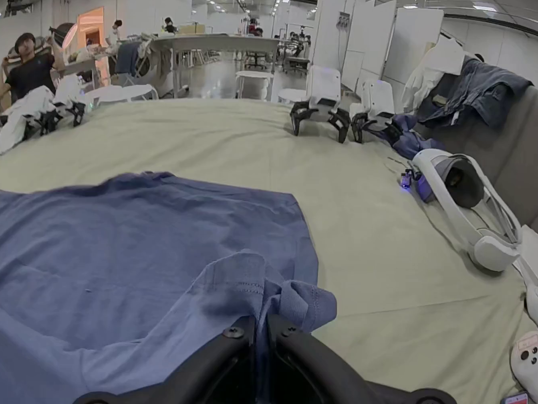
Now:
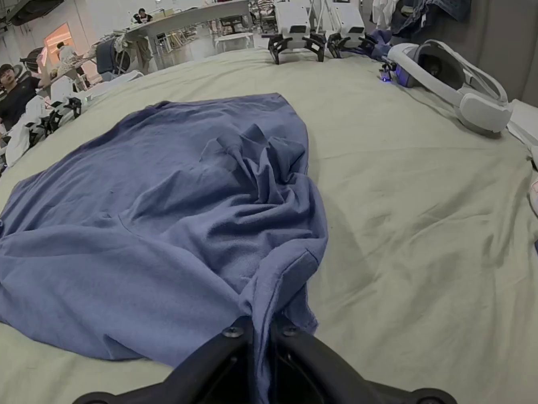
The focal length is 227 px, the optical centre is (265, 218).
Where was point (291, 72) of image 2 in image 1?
[310, 155]
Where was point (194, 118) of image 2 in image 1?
[194, 214]
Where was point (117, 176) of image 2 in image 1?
[98, 266]
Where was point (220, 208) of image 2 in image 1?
hidden
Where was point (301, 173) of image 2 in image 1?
hidden
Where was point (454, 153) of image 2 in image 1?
[456, 308]
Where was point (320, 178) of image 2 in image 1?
hidden
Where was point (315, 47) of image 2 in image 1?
[339, 124]
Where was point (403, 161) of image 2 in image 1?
[406, 326]
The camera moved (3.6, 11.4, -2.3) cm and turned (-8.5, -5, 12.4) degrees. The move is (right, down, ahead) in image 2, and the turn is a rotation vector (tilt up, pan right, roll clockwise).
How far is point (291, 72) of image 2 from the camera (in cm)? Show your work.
Match in image 1: (310, 155)
Lens distortion: too large to triangulate
Depth ≈ 45.0 cm
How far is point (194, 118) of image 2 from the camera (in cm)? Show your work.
Match in image 1: (194, 214)
Lens distortion: too large to triangulate
Depth ≈ 30.1 cm
